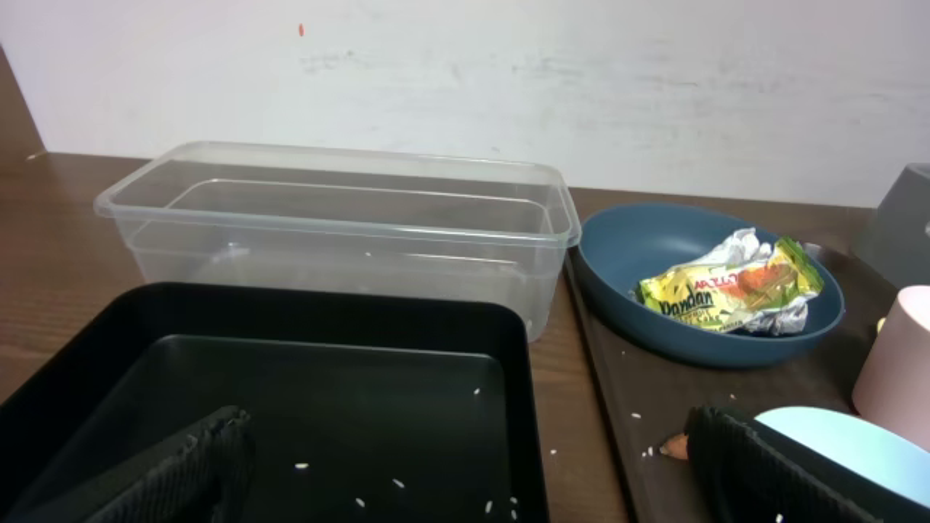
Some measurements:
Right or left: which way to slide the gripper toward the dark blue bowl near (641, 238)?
Relative to the end effector, the dark blue bowl near (641, 238) falls on the right.
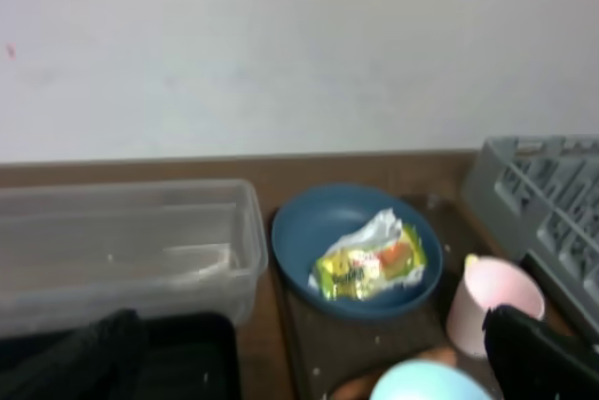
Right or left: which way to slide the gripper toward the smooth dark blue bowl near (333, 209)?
Relative to the end effector, the smooth dark blue bowl near (333, 209) falls on the right.
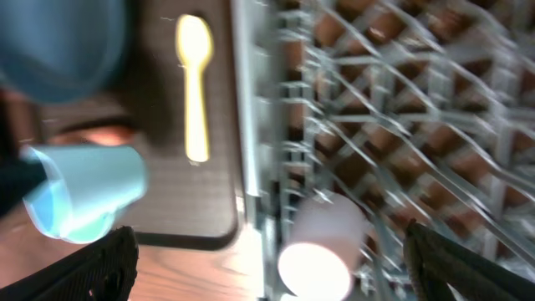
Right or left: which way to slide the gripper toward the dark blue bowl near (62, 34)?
Relative to the end effector, the dark blue bowl near (62, 34) falls on the left.
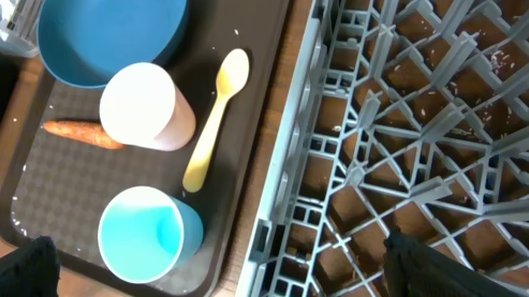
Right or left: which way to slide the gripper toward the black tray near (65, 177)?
Relative to the end effector, the black tray near (65, 177) falls on the left.
